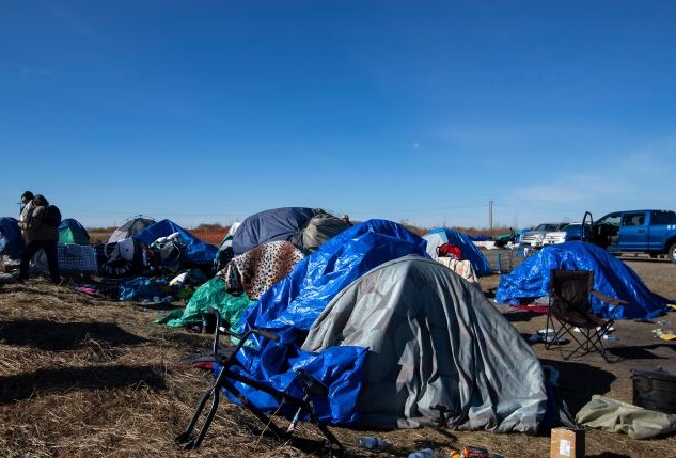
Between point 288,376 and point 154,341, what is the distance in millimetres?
2650

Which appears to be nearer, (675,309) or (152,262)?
(675,309)

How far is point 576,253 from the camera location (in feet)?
36.0

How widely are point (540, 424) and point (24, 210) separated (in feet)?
37.0

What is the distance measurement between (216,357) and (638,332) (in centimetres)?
820

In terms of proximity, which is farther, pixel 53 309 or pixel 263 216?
pixel 263 216

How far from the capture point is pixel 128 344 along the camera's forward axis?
20.0 feet

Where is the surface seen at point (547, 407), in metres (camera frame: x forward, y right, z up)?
(4.77, 1.85, -1.58)

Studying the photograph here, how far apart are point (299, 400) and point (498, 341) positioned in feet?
7.44

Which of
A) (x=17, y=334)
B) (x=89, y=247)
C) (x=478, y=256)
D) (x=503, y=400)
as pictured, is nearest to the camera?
(x=503, y=400)

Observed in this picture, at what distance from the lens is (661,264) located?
61.5 ft

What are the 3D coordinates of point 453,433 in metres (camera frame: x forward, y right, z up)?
(4.52, 0.97, -1.74)

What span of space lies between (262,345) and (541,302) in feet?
25.6

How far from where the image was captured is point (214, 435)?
138 inches

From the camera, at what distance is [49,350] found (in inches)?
209

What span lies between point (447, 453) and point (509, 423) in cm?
83

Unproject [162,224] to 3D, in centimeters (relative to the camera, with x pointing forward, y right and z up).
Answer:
(1789, -604, 14)

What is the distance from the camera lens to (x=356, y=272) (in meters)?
7.22

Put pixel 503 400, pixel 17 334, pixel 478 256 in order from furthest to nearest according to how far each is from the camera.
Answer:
pixel 478 256, pixel 17 334, pixel 503 400

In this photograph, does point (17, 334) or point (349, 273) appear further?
point (349, 273)

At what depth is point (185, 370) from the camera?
17.0 feet

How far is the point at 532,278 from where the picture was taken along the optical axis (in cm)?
1139

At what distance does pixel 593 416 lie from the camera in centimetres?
488
